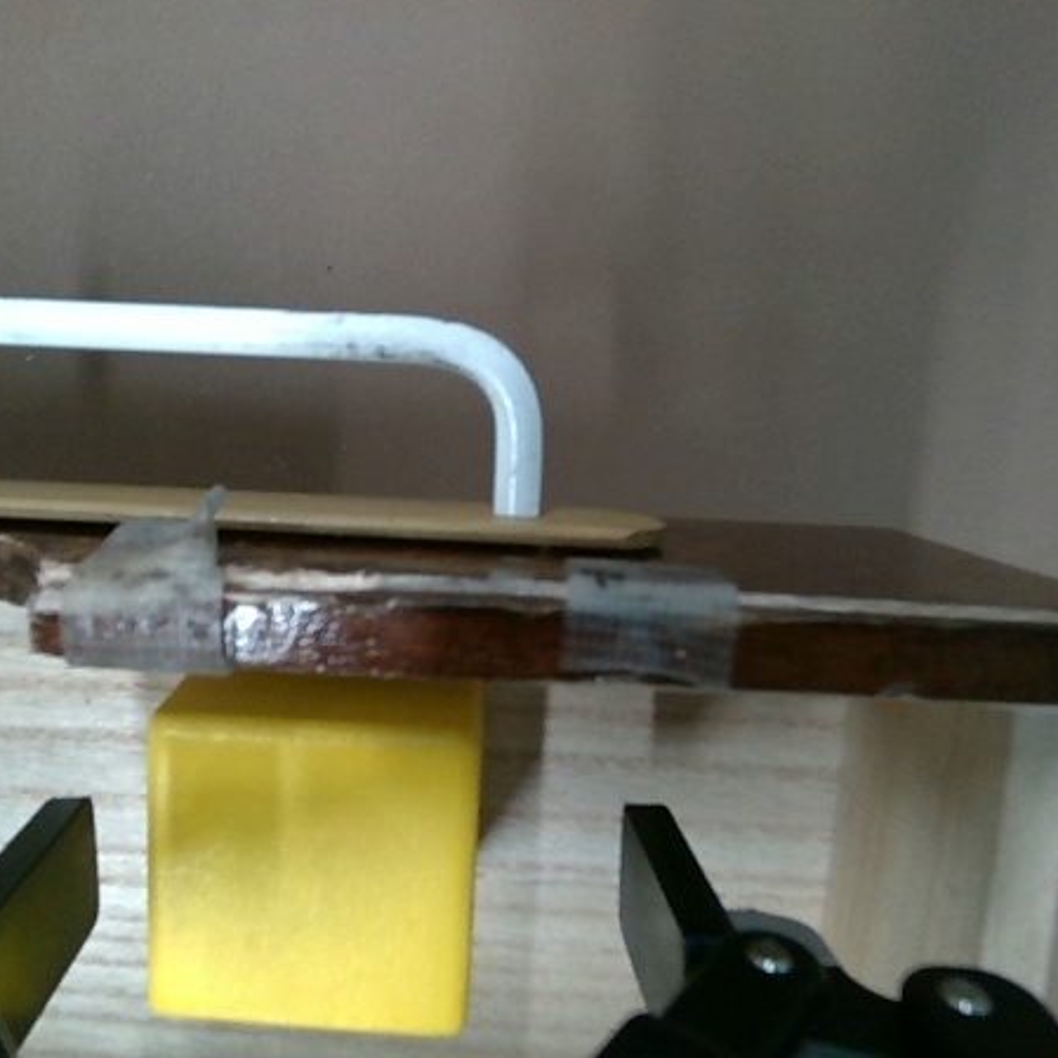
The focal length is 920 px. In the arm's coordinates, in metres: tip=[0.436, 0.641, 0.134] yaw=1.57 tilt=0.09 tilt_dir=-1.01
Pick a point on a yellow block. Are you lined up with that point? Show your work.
Yellow block: at (316, 851)
Going straight down, the gripper lands at: (367, 828)
Error right in the image ~ -0.004 m
Error up in the image ~ 0.011 m, after correcting for the viewing angle (in raw pixels, the point is below the landing spot)
Image right, in the arm's axes = (cos(yaw), sin(yaw)) = (cos(1.57), sin(1.57)) = (0.001, 1.000)
Image up, in the arm's axes = (-sin(yaw), cos(yaw)) = (-1.000, 0.001)
Move = error right * image right + error up * image up = -0.004 * (0.001, 1.000) + 0.011 * (-1.000, 0.001) = (-0.011, -0.004) m
New position = tip + move = (0.436, 0.641) + (-0.011, -0.004) = (0.425, 0.637) m
Distance to move = sqrt((-0.011)**2 + (-0.004)**2) = 0.012 m
Lined up (within 0.02 m)? 0.012 < 0.02, so yes
